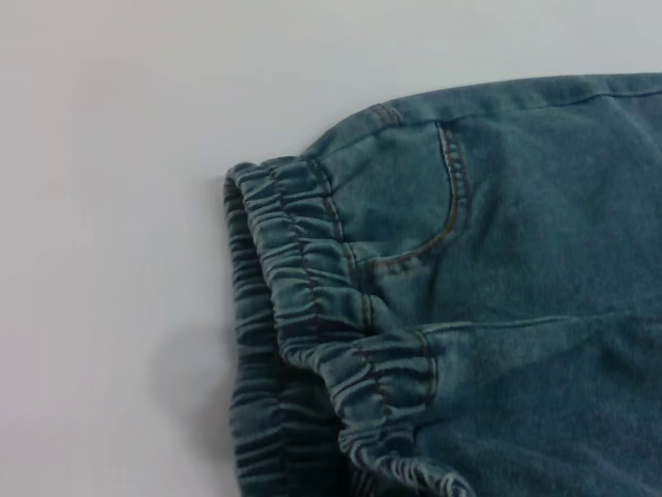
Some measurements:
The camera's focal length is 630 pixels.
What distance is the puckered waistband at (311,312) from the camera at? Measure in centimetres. Somewhere near 25.9 cm.
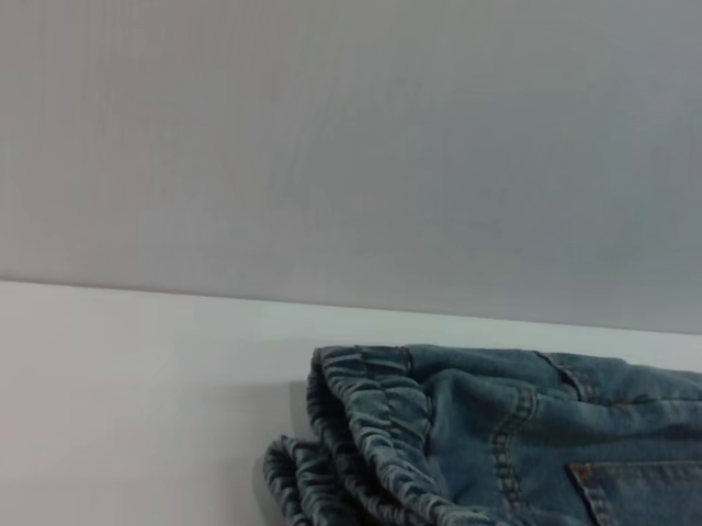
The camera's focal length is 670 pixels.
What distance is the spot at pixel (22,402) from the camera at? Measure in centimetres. Somewhere near 27.8 cm.
